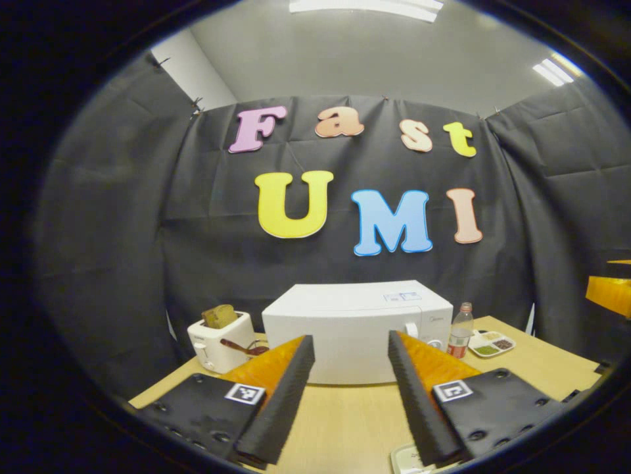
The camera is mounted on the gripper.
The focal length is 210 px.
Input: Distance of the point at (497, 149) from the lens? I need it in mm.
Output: 874 mm
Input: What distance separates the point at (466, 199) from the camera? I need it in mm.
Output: 882 mm
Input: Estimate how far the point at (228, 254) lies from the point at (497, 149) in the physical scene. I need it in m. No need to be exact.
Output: 1.75 m
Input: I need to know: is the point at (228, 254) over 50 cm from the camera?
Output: yes
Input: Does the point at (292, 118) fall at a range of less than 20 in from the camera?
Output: no
